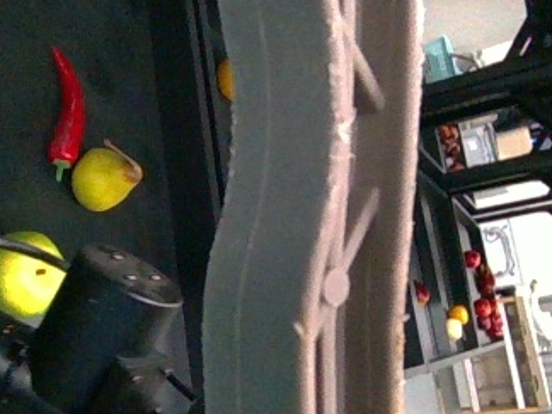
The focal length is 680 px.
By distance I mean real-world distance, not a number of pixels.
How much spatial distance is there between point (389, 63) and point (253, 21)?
15 millimetres

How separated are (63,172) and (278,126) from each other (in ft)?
2.37

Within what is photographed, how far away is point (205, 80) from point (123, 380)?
72.2 centimetres

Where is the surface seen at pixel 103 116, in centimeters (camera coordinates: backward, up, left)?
(-84.3, 11.4, 21.8)

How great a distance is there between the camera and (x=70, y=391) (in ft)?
1.05

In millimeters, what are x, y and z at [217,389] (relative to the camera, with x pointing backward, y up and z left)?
(-65, -18, 6)

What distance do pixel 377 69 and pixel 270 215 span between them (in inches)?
0.80

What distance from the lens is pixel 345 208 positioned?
67 millimetres

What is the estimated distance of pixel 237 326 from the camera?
6.5 centimetres

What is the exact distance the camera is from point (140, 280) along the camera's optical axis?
13.20 inches

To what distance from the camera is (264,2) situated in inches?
2.72

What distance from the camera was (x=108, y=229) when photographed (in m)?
0.80

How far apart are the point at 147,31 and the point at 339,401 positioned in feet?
3.24

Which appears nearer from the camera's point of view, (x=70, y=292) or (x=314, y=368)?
(x=314, y=368)

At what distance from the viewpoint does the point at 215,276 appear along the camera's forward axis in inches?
2.68

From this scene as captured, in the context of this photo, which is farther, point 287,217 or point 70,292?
point 70,292

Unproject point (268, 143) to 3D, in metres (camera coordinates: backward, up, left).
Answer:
(-0.068, 0.006, 0.001)

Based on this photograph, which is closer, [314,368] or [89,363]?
[314,368]

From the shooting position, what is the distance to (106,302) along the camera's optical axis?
0.32 meters

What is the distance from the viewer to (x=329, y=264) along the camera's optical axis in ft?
0.22
